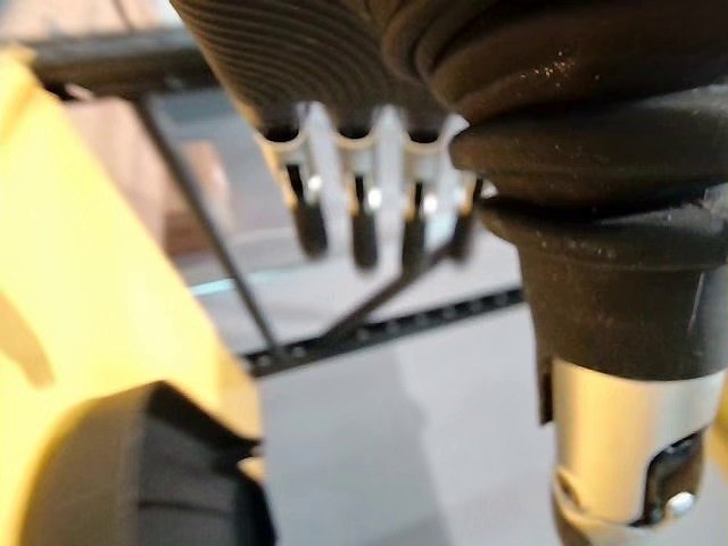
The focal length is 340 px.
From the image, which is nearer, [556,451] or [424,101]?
[424,101]

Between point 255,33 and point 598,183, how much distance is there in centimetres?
6.7

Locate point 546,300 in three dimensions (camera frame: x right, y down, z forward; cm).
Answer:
(3.7, 0.4, 7.5)

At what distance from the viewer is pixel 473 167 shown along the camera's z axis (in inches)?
2.66

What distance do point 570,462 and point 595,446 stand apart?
0.089 feet

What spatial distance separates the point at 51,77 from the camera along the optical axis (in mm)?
202

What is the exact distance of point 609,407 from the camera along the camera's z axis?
0.080 meters

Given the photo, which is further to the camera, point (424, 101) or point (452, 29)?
point (424, 101)

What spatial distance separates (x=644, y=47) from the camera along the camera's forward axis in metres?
0.040

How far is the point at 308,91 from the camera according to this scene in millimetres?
82

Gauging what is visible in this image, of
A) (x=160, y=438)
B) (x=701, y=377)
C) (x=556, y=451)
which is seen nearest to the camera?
(x=701, y=377)

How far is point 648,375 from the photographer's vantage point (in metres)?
0.073

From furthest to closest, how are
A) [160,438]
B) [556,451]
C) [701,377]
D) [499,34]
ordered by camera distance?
1. [160,438]
2. [556,451]
3. [701,377]
4. [499,34]

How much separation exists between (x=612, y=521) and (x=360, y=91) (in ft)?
0.500

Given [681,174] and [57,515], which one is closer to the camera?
[681,174]

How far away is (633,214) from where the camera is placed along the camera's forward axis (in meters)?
0.055

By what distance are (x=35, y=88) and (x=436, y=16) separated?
10.52 inches

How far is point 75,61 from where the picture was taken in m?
0.206

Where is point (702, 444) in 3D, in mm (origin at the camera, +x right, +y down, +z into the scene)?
(76, 38, 80)

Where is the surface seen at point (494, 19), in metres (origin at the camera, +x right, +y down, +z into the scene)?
(0.015, -0.035, 0.046)

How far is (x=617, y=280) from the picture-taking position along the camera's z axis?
62 mm

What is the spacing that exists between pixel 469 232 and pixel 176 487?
25.0 centimetres
